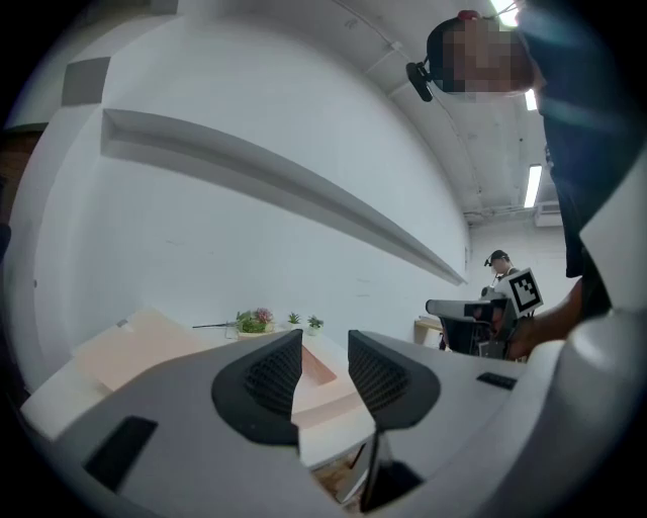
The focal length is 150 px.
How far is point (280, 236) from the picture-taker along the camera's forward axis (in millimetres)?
713

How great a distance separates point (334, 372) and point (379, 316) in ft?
3.055

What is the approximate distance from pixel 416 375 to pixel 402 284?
146.9cm

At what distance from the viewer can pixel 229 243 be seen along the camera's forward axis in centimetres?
58.5

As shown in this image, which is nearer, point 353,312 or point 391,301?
point 353,312

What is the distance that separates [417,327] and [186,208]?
7.273 feet

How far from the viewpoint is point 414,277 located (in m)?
1.479

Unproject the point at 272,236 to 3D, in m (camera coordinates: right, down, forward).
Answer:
(-0.249, -0.104, 0.691)

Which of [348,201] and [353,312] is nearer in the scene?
[348,201]

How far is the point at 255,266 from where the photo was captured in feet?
2.109

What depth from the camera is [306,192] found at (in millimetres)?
796

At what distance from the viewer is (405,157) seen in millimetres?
1187

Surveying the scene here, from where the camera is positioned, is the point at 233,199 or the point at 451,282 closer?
the point at 233,199

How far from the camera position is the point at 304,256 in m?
0.782

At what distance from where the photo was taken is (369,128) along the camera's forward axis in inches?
35.45

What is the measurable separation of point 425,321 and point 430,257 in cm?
75.2

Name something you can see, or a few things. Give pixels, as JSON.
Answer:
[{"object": "folder", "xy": [137, 339]}]

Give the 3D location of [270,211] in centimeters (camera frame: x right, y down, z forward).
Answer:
(-26.2, -22.1, 68.7)
